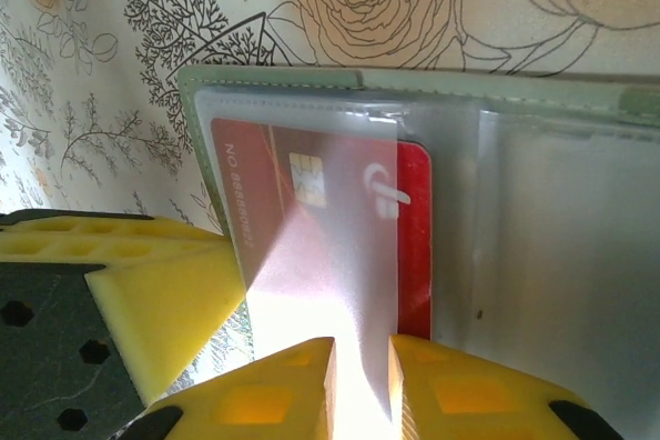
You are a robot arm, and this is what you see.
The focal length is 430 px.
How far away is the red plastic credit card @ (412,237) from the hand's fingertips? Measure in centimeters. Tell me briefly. Right now, the red plastic credit card @ (412,237) is 3.1 cm from the gripper tips.
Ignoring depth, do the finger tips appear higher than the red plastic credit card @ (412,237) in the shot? No.
